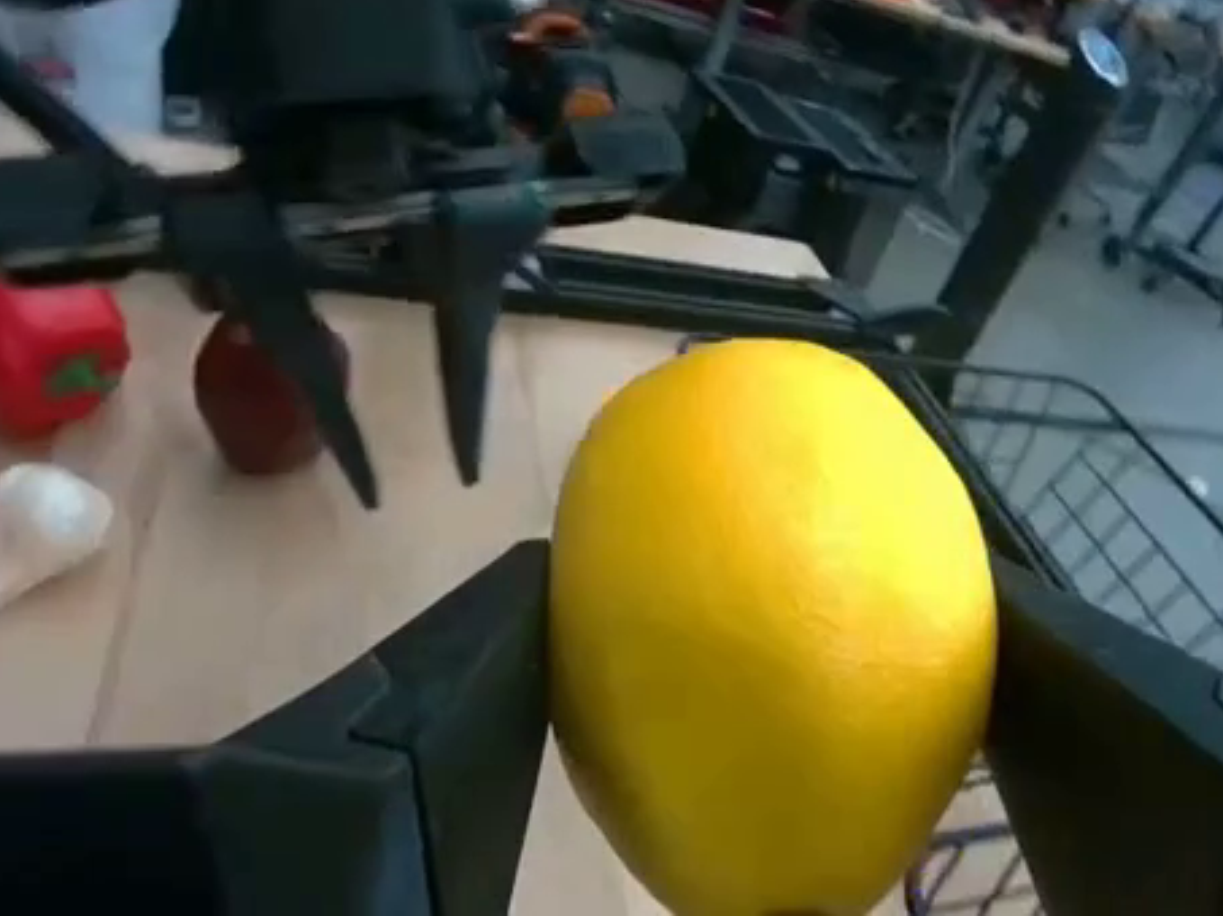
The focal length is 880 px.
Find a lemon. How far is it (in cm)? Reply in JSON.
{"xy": [768, 617], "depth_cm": 8.1}
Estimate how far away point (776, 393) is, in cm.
9.3
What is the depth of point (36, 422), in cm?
40.5
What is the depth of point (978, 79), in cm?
365.8
